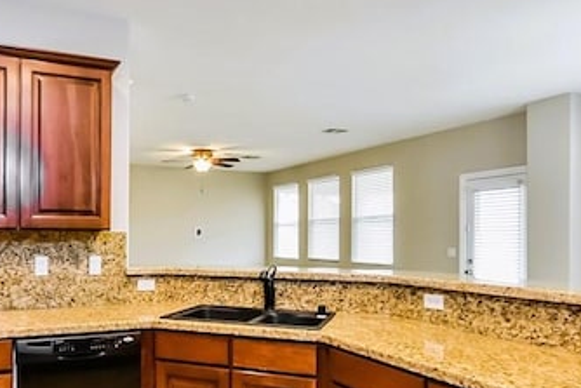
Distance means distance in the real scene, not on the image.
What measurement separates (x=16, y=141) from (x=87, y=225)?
582mm

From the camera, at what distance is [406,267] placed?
7603mm

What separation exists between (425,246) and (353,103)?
2537 millimetres

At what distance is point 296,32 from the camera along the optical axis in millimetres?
3610

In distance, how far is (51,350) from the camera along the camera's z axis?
2252mm

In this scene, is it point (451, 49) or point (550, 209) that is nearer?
point (451, 49)

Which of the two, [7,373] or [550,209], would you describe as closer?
[7,373]

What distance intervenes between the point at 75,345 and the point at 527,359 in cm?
185

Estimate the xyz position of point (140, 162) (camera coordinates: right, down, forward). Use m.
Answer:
(-2.66, -0.55, 9.08)

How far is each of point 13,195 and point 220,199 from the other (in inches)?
306

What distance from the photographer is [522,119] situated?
6154mm

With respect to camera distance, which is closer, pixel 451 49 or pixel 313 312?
pixel 313 312

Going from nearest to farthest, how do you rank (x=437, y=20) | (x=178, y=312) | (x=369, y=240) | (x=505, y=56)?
1. (x=178, y=312)
2. (x=437, y=20)
3. (x=505, y=56)
4. (x=369, y=240)

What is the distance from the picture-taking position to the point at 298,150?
8328 millimetres

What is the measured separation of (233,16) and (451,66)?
78.1 inches

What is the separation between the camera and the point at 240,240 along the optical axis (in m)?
10.6

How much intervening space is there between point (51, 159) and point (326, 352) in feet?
5.69

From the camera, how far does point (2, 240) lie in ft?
9.15

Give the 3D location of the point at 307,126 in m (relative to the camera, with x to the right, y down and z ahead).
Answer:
(0.15, -0.80, 6.58)

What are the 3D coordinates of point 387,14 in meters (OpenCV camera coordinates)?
(0.54, -1.06, 3.42)

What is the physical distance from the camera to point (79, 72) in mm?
2855

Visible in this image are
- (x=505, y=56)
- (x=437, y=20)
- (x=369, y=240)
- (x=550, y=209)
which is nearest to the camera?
(x=437, y=20)

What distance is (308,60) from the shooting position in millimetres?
4177
